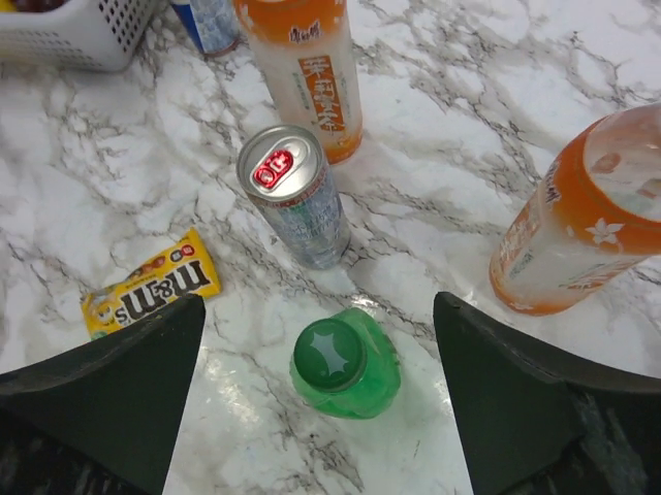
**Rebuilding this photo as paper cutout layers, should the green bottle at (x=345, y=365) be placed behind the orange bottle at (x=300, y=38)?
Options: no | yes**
no

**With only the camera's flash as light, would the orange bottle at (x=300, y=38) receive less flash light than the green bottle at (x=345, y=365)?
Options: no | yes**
yes

